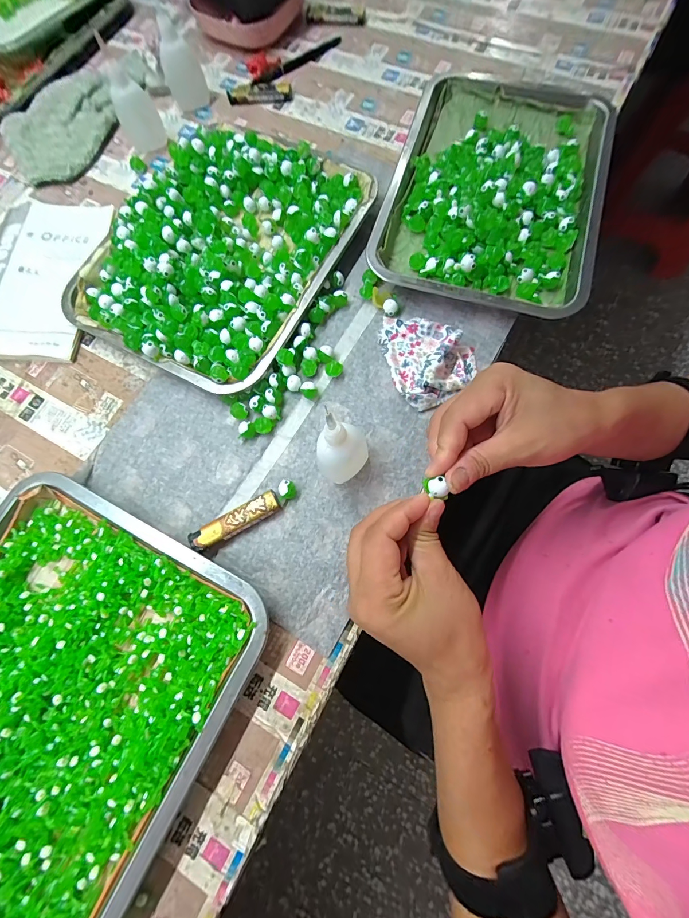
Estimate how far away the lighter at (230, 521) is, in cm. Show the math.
Edges: (191, 546), (279, 498)
Actual size ≈ 8.6 cm
Apparent size = √((279 - 191)² + (546 - 498)²) = 100 px
Focal length ≈ 360 px
Depth = focal length · actual size / apparent size = 360 · 8.6 / 100 = 31.0 cm
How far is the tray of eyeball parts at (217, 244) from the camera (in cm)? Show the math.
Edges: (306, 142), (182, 380)
Actual size ≈ 27.9 cm
Apparent size = √((306 - 182)² + (380 - 142)²) = 268 px
Depth = focal length · actual size / apparent size = 360 · 27.9 / 268 = 37.5 cm
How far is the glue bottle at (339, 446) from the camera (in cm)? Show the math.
Edges: (332, 413), (332, 483)
Actual size ≈ 5.4 cm
Apparent size = 483 - 413 = 70 px
Depth = focal length · actual size / apparent size = 360 · 5.4 / 70 = 27.8 cm
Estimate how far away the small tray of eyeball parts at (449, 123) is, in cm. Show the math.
Edges: (522, 83), (473, 304)
Actual size ≈ 23.2 cm
Apparent size = √((522 - 473)² + (304 - 83)²) = 226 px
Depth = focal length · actual size / apparent size = 360 · 23.2 / 226 = 37.0 cm
